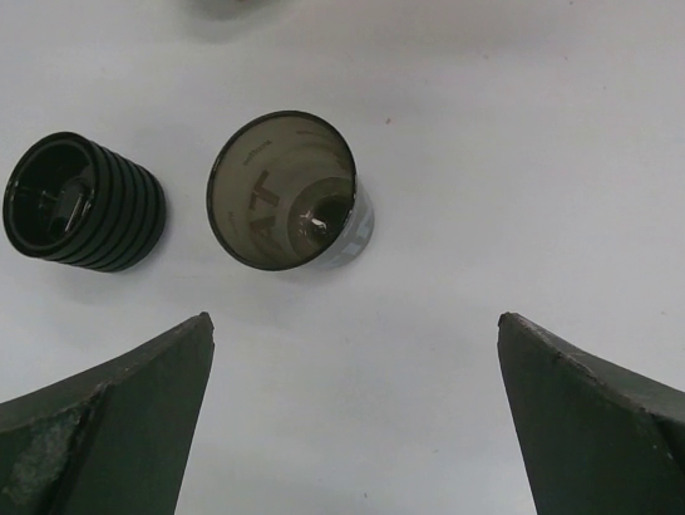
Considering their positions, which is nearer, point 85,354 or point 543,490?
point 543,490

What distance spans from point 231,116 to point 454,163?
0.599 feet

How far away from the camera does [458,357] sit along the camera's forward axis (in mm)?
311

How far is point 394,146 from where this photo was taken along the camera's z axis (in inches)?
13.70

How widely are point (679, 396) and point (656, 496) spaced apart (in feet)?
0.075

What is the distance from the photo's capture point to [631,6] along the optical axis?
1.028 feet

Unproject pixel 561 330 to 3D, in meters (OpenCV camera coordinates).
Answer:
(0.135, 0.045, 0.295)

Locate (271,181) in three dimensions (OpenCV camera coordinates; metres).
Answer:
(-0.046, -0.049, 0.322)

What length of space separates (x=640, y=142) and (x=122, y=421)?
323 millimetres

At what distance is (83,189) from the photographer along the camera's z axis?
0.361 meters

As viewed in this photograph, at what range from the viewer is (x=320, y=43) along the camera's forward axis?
14.99 inches

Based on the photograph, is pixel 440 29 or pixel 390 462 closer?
pixel 390 462

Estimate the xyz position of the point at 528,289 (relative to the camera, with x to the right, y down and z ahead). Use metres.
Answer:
(0.118, 0.020, 0.305)

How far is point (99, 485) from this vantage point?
0.282ft

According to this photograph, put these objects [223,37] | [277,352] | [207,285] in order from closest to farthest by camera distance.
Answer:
[277,352], [207,285], [223,37]

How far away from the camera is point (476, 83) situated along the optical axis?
337 mm

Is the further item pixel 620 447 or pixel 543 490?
pixel 543 490

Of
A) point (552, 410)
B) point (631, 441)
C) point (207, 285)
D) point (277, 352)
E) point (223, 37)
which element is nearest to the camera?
point (631, 441)

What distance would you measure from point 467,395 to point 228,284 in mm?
189

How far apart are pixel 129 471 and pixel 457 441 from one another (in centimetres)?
24.7

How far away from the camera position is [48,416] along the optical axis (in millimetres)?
76

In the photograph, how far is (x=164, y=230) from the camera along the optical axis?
1.301ft

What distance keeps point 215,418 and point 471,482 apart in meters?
0.184
